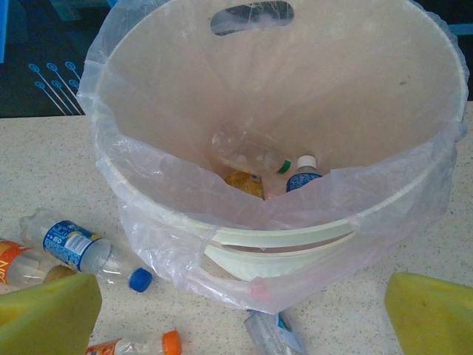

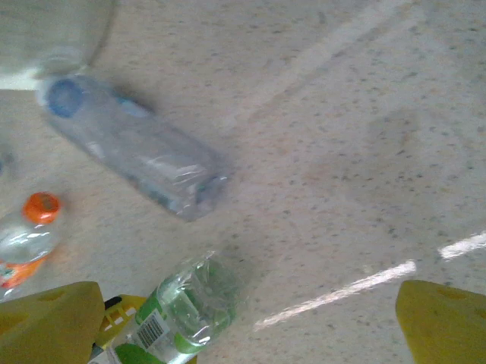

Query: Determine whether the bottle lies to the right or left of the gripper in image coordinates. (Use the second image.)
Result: left
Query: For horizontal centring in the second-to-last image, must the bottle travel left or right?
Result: right
